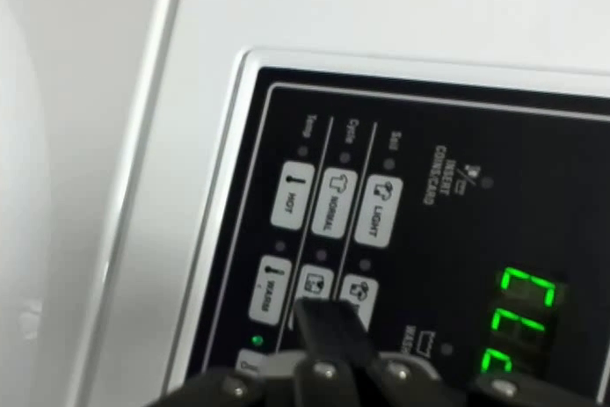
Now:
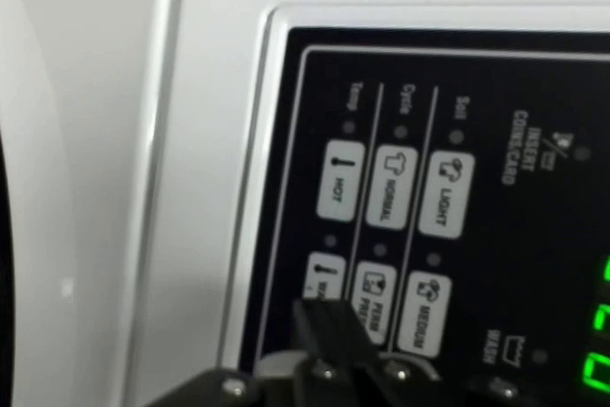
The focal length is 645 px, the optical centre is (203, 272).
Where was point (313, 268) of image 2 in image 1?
[263, 269]
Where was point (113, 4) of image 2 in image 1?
[111, 37]
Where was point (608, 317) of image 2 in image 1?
[503, 319]
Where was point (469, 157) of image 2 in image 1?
[398, 181]
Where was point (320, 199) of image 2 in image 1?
[274, 210]
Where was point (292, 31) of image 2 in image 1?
[261, 69]
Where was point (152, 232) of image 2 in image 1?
[124, 234]
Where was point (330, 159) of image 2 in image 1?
[285, 177]
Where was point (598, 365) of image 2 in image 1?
[493, 358]
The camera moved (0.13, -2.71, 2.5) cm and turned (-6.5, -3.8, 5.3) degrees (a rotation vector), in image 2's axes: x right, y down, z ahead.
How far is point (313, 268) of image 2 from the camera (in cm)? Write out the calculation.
Match in image 1: (263, 269)
Lens distortion: small
Without the rotation = (263, 269) rotated by (6.5, 3.8, -5.3) degrees = (303, 188)
Parallax in y = 188 − 268 = -80 px
Pixels from centre = 188 − 272 = -84 px
Depth = (focal length × move down − pixels from centre × move ahead) ÷ parallax = (645 × (-2.71) − (-84) × 2.5) ÷ (-80) = (-1747.95 − (-210)) ÷ (-80) = -1537.95 ÷ (-80) = 19.2 cm
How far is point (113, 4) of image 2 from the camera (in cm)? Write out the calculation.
Match in image 1: (111, 37)
Lens distortion: small
Without the rotation = (111, 37) rotated by (6.5, 3.8, -5.3) degrees = (125, -39)
Parallax in y = -39 − 4 = -43 px
Pixels from centre = -39 − 272 = -311 px
Depth = (focal length × move down − pixels from centre × move ahead) ÷ parallax = (645 × (-2.71) − (-311) × 2.5) ÷ (-43) = (-1747.95 − (-777.5)) ÷ (-43) = -970.45 ÷ (-43) = 22.6 cm
